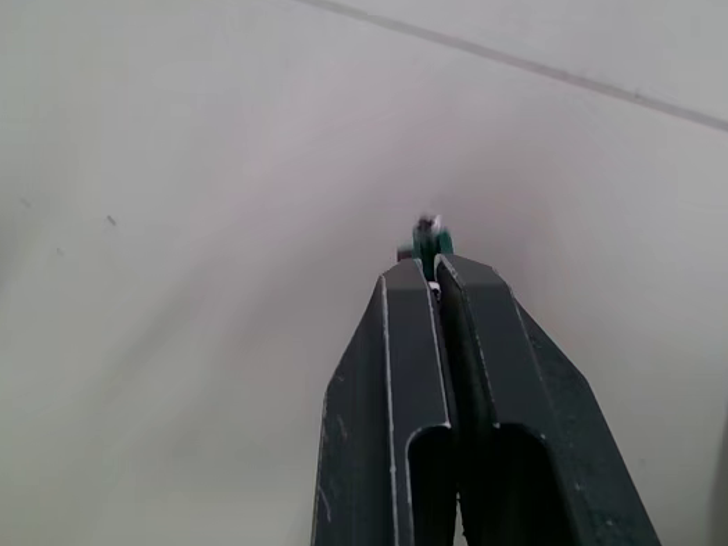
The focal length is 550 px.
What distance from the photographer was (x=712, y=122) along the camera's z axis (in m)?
0.141

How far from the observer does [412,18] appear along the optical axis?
0.562 feet

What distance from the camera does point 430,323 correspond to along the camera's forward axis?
0.072 metres

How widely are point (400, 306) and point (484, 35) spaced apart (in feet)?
0.402

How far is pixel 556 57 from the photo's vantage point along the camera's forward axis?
6.13 inches

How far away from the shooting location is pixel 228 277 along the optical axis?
136mm

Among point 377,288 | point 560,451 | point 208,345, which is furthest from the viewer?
point 208,345

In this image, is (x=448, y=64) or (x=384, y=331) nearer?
(x=384, y=331)

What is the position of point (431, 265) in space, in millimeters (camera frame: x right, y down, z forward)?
(12, -1, 95)

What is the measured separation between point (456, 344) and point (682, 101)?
119 millimetres

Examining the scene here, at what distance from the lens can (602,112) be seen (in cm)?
14.6

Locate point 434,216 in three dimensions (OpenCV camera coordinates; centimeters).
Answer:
(1.7, -1.3, 12.8)

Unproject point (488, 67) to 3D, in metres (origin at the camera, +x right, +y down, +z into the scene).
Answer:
(0.037, -0.061, 0.158)

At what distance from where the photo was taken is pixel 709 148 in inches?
5.42

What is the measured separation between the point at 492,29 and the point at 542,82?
2.6cm

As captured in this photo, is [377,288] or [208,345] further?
[208,345]

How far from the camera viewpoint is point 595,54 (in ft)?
0.507

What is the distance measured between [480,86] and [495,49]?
1.5cm

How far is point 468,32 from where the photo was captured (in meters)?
0.165

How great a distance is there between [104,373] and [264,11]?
12.9 centimetres

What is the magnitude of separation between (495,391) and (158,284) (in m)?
0.103

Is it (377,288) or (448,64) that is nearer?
(377,288)

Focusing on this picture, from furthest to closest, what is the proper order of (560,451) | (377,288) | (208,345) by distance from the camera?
(208,345)
(377,288)
(560,451)
